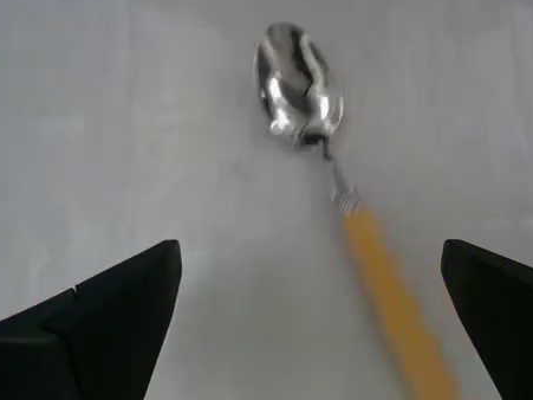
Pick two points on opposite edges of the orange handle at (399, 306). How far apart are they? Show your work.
Real size ≈ 2.1 cm
Edges: (377, 316), (413, 300)
Apparent size = sqrt((413 - 377)^2 + (316 - 300)^2) = 39 px
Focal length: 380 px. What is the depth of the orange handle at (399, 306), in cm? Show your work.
Depth = focal length * real size / apparent size = 380 * 2.1 / 39 = 20.5 cm
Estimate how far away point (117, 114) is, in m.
0.218
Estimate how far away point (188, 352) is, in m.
0.191
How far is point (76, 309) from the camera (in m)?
0.066
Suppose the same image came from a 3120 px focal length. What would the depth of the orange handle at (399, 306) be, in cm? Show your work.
Depth = focal length * real size / apparent size = 3120 * 2.1 / 39 = 168.0 cm
